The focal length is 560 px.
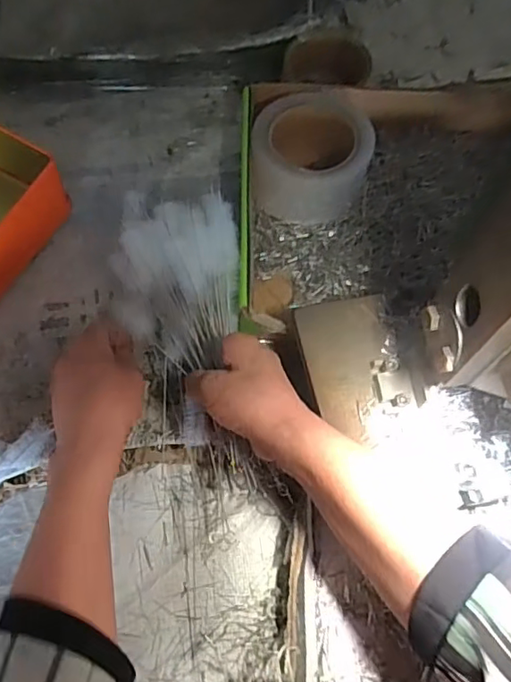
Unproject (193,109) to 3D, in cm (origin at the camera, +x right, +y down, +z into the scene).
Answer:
(-6.9, -24.1, 62.7)

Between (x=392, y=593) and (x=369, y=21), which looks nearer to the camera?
(x=392, y=593)

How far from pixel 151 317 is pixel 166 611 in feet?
0.79

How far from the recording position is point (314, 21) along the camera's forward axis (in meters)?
0.63

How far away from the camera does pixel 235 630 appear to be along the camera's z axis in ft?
1.28

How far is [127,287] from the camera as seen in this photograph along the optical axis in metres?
0.47

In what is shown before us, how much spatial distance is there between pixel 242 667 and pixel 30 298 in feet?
1.18

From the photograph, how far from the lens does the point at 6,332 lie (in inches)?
18.94

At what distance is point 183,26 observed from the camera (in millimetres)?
668

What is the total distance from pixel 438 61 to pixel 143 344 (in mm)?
480

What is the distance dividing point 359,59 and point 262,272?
10.17 inches

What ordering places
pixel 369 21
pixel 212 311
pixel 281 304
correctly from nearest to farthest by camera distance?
pixel 212 311 → pixel 281 304 → pixel 369 21

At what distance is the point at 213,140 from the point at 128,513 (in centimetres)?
39.2

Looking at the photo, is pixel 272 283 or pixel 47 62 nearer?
pixel 272 283

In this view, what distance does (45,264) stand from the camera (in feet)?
1.71

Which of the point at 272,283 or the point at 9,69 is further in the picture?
the point at 9,69

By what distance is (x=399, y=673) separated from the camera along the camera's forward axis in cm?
38.1

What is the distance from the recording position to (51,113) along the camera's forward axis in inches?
24.19

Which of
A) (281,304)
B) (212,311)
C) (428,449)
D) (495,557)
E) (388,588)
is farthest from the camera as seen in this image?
(281,304)

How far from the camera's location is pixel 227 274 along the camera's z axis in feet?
1.53

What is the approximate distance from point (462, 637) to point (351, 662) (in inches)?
5.42

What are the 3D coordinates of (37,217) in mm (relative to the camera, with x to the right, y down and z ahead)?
(-192, -106, 488)

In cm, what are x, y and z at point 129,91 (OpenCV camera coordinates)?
(-14.0, -26.7, 63.7)
